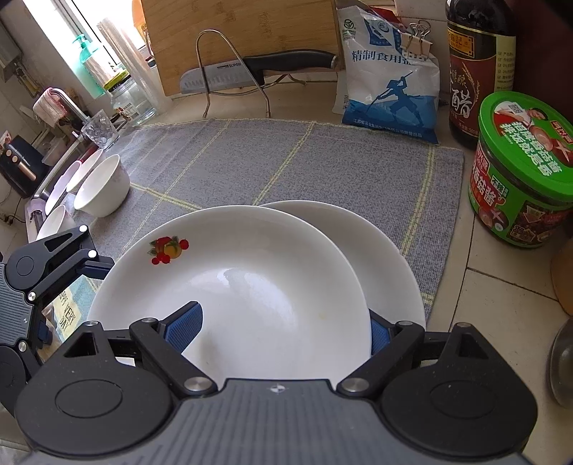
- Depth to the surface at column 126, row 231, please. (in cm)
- 32.0 cm
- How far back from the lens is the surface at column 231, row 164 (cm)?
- 30.9 cm
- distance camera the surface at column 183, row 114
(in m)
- 0.472 m
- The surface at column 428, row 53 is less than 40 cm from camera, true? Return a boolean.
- true
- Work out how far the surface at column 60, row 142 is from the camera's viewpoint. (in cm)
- 92.4 cm
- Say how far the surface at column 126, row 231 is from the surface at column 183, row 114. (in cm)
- 29.1 cm
